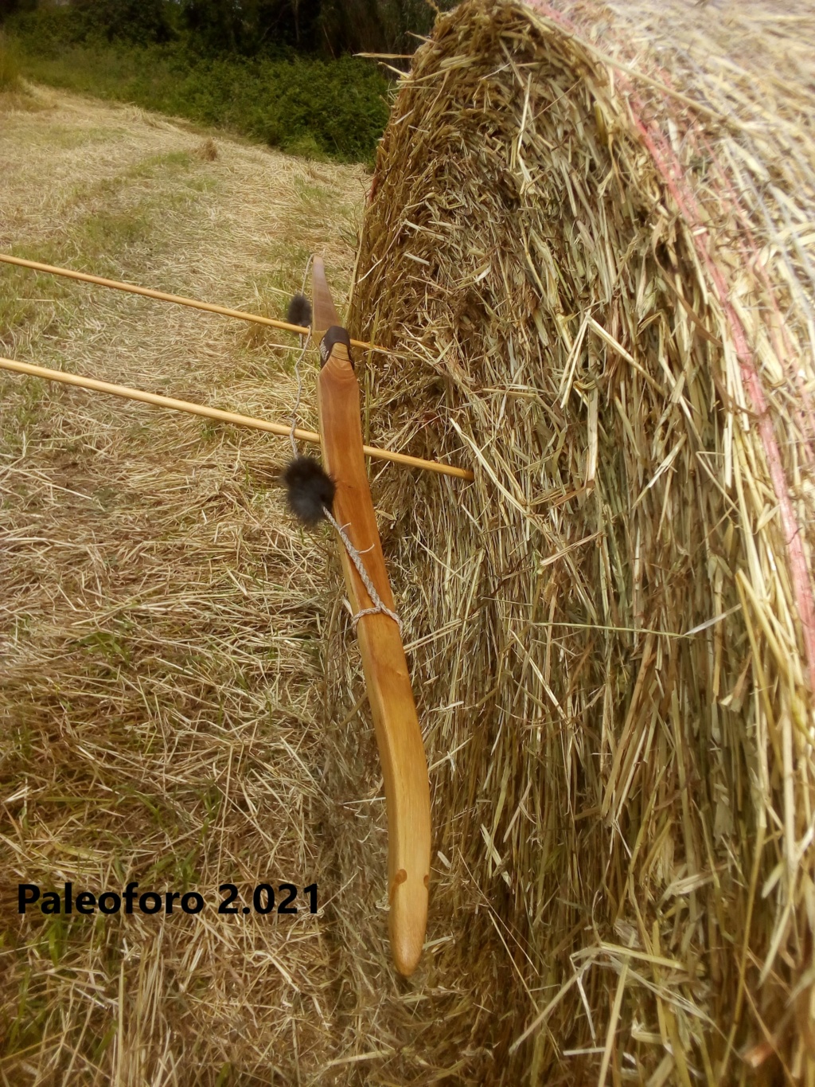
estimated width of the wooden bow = 2.1 inches
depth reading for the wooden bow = 40.6 inches
